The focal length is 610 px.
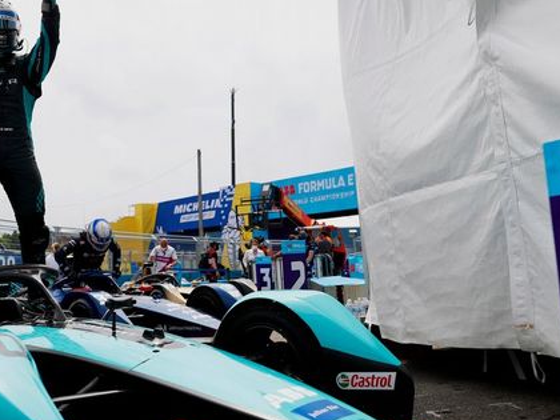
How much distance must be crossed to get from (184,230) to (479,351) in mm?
28817

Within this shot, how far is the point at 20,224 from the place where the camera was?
11.1 ft

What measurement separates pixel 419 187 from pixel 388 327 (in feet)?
3.95

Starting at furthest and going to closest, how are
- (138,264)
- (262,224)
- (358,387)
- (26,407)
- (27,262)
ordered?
(262,224)
(138,264)
(27,262)
(358,387)
(26,407)

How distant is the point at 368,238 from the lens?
17.3 ft

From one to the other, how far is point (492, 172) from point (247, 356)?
1.98m

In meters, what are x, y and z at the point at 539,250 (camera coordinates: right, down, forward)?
(1.46, 0.23, 3.49)

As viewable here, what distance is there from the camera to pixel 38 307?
2789 mm

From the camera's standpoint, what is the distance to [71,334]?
2.34m

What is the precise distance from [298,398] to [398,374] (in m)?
0.60

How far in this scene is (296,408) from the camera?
6.32 feet

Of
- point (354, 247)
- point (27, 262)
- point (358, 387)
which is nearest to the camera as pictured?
point (358, 387)

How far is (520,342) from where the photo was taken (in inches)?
144

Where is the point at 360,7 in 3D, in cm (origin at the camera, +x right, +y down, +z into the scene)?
(70, -177, 544)

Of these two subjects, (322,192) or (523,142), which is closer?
(523,142)

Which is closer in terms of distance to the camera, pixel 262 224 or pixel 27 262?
pixel 27 262

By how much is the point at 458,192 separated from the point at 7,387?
3.24 metres

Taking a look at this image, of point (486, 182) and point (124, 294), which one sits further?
point (124, 294)

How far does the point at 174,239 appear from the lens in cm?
1578

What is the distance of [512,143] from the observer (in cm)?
366

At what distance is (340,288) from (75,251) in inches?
150

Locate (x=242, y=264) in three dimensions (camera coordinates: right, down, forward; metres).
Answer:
(-0.99, 1.43, 15.75)

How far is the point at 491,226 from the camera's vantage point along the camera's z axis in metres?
3.85
